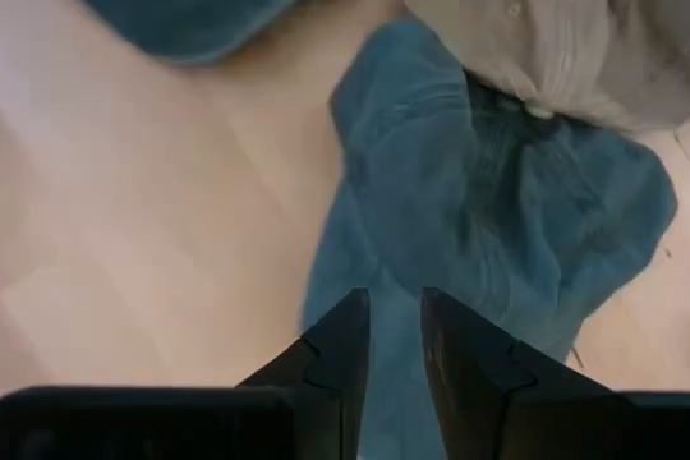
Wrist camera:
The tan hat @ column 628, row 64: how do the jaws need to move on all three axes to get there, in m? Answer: Head 0.152 meters right, 0.067 meters up and 0.174 meters forward.
